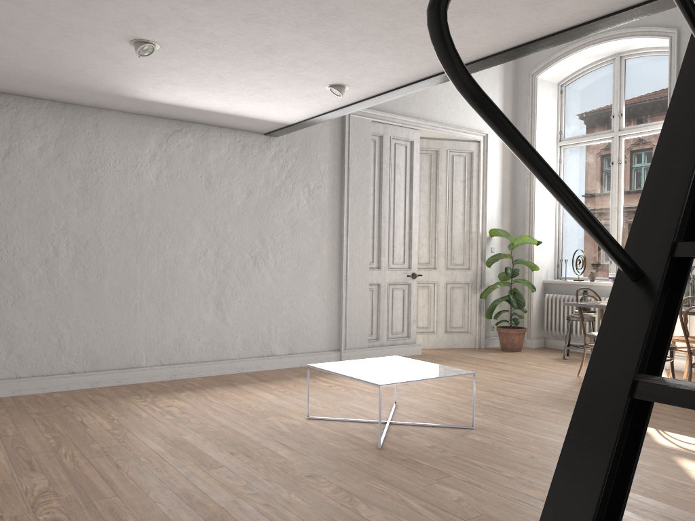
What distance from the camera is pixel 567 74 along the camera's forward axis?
27.5 ft

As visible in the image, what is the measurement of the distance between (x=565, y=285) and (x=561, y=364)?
1.60 metres

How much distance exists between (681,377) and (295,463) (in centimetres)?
475

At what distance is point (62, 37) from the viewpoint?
361 centimetres

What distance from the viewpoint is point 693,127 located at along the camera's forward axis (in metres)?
1.06

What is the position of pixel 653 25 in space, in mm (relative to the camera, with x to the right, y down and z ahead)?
(3544, -2786, 6975)

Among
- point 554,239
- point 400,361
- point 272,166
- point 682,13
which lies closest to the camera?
point 682,13

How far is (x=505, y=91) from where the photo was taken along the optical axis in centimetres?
844

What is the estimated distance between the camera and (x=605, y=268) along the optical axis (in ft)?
26.2

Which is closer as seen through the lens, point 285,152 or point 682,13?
point 682,13

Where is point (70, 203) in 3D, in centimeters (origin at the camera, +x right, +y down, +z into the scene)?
(-239, -53, 518)

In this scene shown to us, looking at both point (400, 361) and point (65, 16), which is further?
point (400, 361)

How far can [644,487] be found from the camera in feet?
10.2

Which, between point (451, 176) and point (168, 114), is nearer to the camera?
point (168, 114)

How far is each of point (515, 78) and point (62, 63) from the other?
20.9 ft

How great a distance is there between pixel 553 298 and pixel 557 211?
129 cm

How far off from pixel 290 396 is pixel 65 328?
202 cm

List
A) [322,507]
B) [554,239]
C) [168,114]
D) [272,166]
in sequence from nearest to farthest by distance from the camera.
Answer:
[322,507] < [168,114] < [272,166] < [554,239]

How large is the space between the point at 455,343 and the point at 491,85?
3571 millimetres

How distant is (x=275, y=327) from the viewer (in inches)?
251

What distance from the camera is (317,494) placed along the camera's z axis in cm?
295

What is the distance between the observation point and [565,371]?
6.52 m

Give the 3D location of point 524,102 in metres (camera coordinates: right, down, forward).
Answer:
(2.48, -2.30, 8.45)
